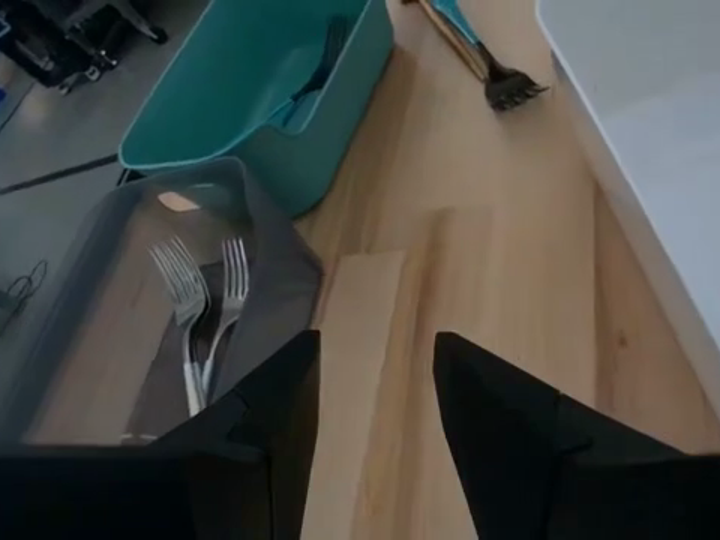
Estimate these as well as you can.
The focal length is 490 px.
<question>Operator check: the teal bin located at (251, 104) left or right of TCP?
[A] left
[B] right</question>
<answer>A</answer>
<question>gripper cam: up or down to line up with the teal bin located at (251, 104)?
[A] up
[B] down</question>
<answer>A</answer>
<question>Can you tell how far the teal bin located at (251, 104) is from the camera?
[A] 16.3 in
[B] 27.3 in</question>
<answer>A</answer>
